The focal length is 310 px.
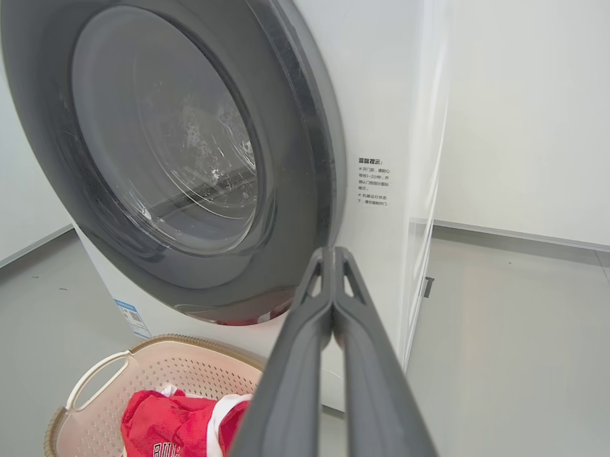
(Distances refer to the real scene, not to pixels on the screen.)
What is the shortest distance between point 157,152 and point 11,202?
0.85m

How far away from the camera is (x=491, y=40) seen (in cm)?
66.0

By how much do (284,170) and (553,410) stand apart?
1.795ft

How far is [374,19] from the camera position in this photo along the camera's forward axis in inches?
9.23

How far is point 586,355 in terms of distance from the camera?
0.51m

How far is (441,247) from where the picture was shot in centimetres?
90.5

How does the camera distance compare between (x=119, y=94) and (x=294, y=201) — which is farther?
(x=119, y=94)

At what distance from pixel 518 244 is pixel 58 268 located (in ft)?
4.80

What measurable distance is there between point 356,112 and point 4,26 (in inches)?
16.20

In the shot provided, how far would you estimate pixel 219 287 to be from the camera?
40.5cm

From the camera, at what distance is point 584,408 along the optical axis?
422 millimetres

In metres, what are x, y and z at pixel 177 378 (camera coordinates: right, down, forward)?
(-0.225, 0.265, 0.529)

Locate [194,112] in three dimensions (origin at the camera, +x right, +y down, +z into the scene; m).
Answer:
(-0.130, -0.136, 0.378)

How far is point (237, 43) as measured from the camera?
0.25m

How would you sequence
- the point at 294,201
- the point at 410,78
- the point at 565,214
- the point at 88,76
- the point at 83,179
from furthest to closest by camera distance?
1. the point at 565,214
2. the point at 83,179
3. the point at 88,76
4. the point at 294,201
5. the point at 410,78

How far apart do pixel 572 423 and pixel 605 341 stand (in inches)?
8.61

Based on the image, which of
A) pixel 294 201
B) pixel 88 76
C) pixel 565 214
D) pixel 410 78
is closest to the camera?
pixel 410 78

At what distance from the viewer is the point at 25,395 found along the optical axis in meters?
0.59

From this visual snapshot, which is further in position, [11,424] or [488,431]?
[11,424]

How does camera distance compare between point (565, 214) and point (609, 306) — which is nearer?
point (609, 306)

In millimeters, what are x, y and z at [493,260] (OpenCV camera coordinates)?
(512, 87, 810)

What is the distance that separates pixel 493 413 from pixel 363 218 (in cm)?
41.2

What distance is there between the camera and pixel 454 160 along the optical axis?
0.79 m
